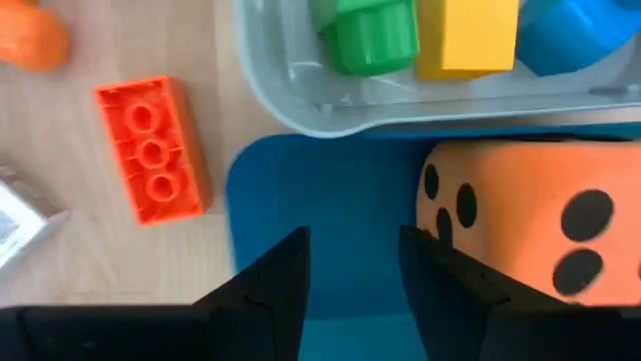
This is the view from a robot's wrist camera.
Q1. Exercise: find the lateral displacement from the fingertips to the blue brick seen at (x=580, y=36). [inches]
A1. 3.7 in right

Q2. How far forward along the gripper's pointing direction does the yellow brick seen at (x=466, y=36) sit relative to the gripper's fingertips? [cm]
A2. ~4.6 cm

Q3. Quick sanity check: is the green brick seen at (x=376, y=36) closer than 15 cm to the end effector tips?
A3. yes

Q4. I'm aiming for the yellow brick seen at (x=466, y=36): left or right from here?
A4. right

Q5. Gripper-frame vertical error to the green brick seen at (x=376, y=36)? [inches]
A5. 2.5 in up

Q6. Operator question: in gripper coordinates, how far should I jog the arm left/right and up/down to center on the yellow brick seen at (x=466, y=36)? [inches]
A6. 1.9 in right and 2.6 in up

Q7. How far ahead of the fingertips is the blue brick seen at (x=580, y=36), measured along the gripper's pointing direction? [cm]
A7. ~4.8 cm

